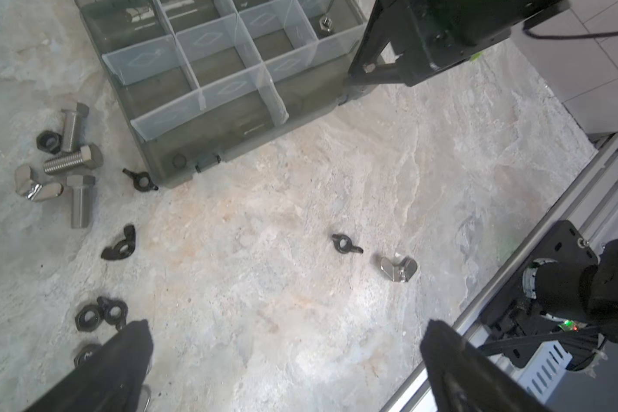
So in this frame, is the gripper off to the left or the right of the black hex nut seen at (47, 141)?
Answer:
right
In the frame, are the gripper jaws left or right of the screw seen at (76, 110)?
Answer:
right
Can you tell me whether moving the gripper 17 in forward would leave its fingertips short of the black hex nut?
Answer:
nope
